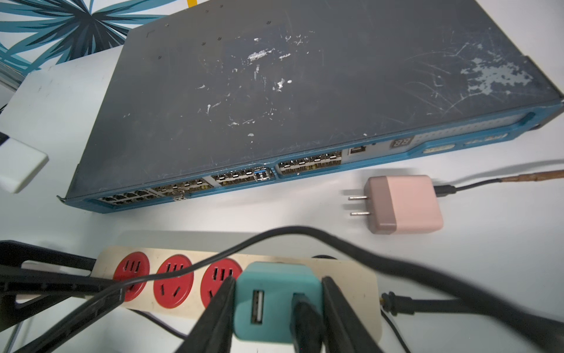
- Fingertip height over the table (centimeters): 8
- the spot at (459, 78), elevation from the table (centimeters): 4
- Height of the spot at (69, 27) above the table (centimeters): 5
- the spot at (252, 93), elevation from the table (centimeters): 4
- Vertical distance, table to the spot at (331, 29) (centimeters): 4
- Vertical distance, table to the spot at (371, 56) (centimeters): 4
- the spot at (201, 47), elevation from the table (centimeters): 4
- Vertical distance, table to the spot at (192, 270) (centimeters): 3
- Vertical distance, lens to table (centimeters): 19
